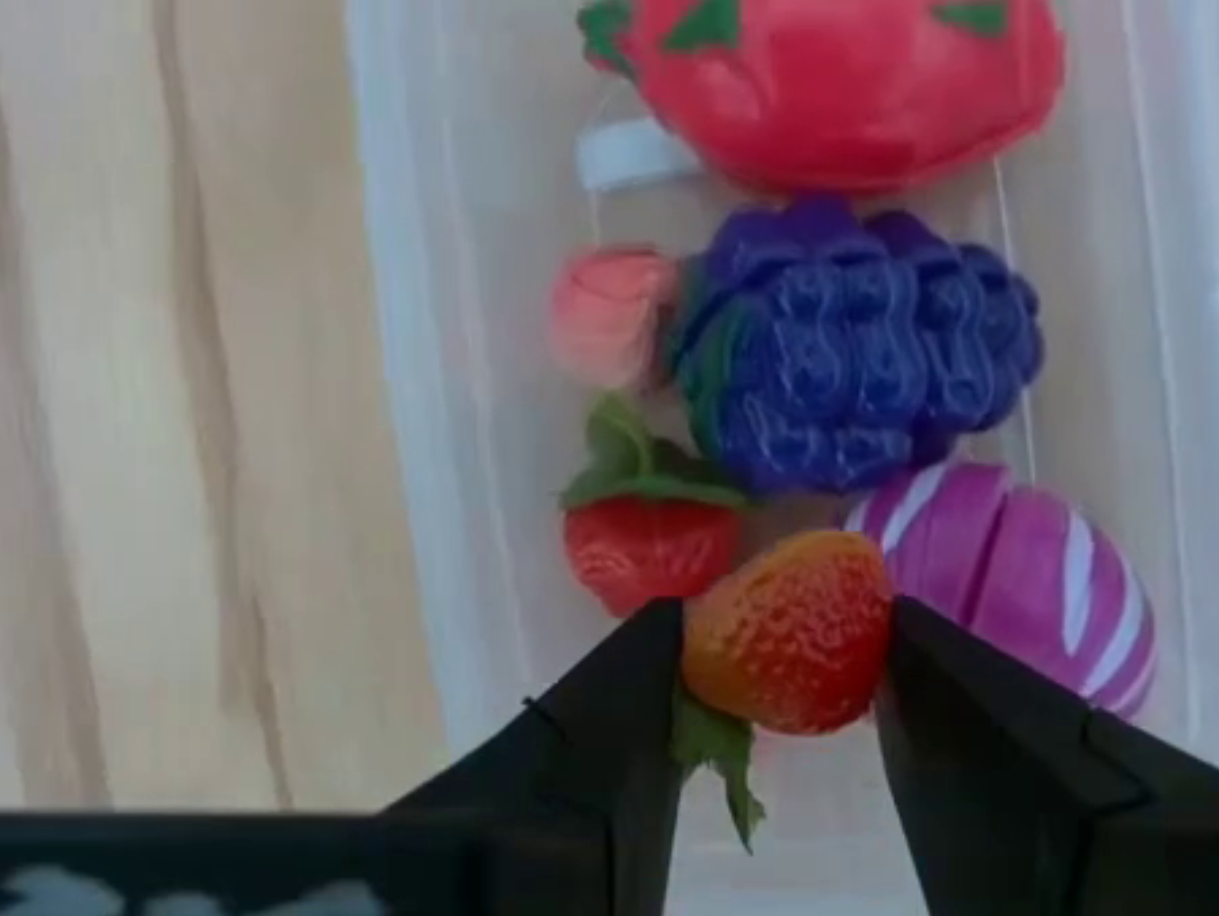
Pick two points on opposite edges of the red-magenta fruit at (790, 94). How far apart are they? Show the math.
Physical size ≈ 6.6 cm
Edges: (640, 94), (1057, 94)
Apparent size = 1057 − 640 = 417 px
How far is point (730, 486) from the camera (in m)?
0.146
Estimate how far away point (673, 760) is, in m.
0.087
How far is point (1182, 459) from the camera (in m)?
0.164
